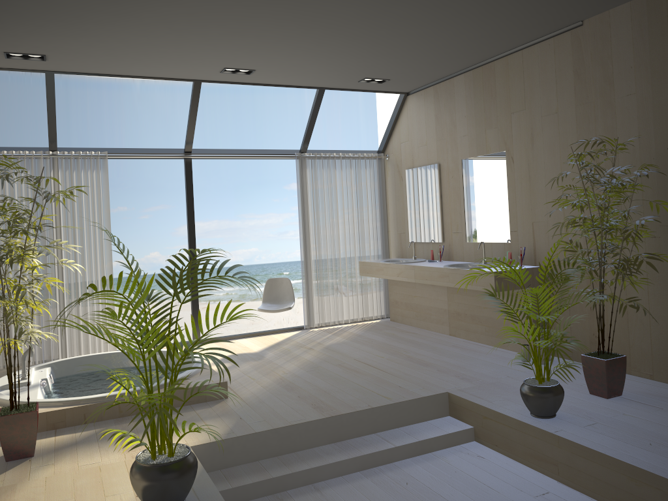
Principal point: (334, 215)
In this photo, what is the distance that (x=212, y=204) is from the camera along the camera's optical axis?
16651 mm

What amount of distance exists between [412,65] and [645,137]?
7.53 feet

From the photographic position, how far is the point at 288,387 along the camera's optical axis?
14.7ft

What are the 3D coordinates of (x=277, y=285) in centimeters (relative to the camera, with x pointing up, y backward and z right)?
(-78, -647, -63)

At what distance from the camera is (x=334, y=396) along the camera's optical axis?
418 centimetres

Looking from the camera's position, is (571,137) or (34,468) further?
(571,137)

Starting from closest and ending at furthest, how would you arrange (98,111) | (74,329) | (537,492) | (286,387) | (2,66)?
(537,492) < (286,387) < (2,66) < (74,329) < (98,111)

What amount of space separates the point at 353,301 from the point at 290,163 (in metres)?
10.5

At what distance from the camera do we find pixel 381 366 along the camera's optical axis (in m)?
4.97

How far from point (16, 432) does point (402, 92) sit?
516 centimetres

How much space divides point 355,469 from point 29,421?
75.2 inches

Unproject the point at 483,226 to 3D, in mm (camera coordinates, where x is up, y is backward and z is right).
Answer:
(-108, -5758, 1493)

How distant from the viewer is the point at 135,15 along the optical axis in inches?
157

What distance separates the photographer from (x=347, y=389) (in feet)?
14.2

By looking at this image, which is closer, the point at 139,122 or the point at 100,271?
the point at 100,271

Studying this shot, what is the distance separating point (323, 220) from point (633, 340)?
3.64 metres

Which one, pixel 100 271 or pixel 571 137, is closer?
pixel 571 137

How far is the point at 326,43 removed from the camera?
4.82m

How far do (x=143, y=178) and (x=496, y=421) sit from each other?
14.1 m

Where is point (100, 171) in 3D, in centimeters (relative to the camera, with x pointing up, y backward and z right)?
(45, -585, -237)

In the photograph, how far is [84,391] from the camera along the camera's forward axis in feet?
15.0

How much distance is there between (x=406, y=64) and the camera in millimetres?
5600

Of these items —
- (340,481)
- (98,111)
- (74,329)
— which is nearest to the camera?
(340,481)
